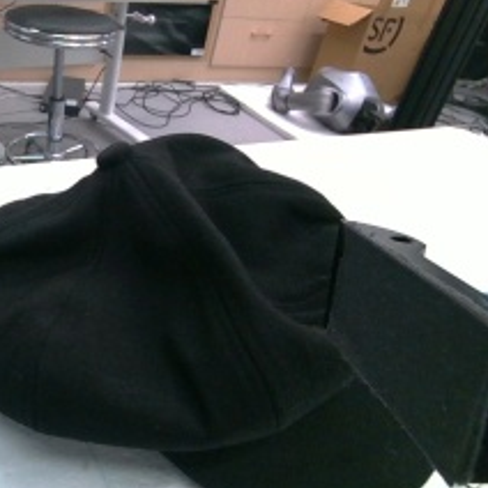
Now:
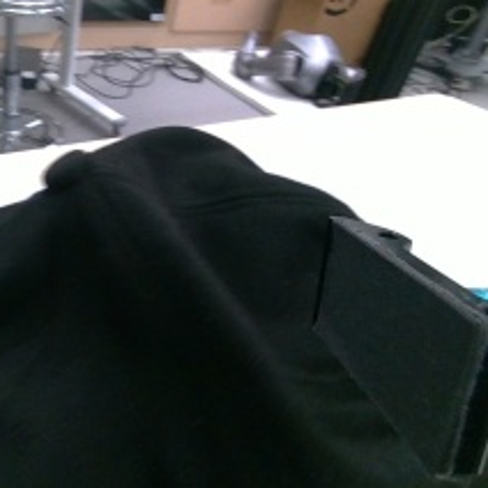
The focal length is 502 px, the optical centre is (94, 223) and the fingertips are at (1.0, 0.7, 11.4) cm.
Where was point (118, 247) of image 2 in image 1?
[142, 230]
